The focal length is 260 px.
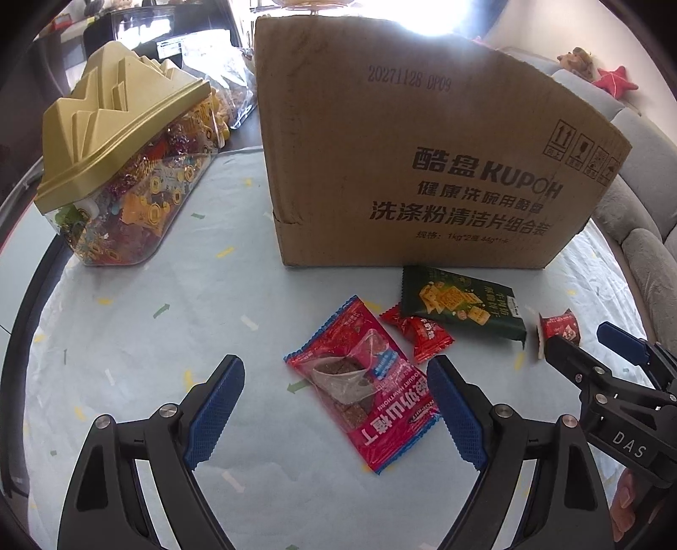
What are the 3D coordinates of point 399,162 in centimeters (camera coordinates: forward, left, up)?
(10.3, -2.8, 5.6)

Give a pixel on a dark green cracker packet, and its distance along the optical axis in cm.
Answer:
[460, 302], 14.2 cm

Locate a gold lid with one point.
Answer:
(123, 155)

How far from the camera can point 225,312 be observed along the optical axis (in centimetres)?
15.4

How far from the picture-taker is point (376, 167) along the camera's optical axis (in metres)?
0.106

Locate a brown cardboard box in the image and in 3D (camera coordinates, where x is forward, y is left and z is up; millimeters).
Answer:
(423,155), at (100, -39, 58)

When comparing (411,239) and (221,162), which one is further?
(221,162)

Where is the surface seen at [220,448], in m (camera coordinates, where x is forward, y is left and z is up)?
(0.109, 0.061, -0.085)

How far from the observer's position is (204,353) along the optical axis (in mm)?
138

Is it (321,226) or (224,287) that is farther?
(224,287)

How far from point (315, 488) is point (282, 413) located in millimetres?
44

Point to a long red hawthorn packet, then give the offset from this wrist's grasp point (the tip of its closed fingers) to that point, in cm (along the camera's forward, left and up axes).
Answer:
(364, 385), offset (-1.0, -1.4, -1.3)

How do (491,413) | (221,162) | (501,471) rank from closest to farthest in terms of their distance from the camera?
(501,471) < (491,413) < (221,162)

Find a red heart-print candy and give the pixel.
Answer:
(559, 327)

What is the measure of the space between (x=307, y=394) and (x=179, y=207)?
0.654 ft

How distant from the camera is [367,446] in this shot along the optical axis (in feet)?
0.353

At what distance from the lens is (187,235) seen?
0.622 feet

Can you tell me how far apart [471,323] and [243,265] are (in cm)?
15.3

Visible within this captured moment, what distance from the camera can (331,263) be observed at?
0.168 meters

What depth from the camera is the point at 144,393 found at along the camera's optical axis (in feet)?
0.392

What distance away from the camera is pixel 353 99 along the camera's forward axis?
3.09 inches

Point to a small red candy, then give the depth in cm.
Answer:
(419,331), 13.5 cm

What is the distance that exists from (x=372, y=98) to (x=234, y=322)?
0.139m
